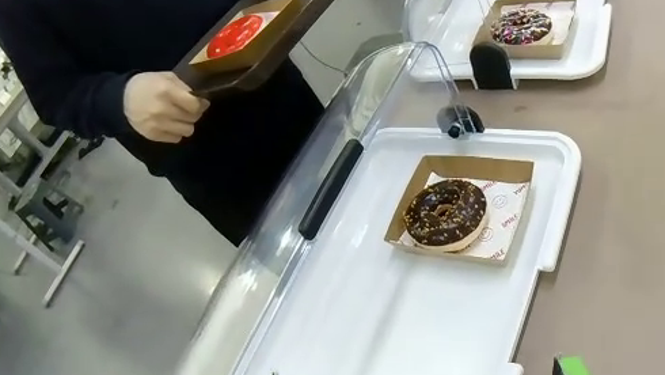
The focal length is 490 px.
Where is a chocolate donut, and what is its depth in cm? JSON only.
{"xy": [447, 218], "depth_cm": 51.6}
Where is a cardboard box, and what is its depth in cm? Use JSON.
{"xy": [509, 177], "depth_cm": 55.6}
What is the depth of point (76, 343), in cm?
220.5
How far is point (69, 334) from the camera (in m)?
2.27
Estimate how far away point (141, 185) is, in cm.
282.3
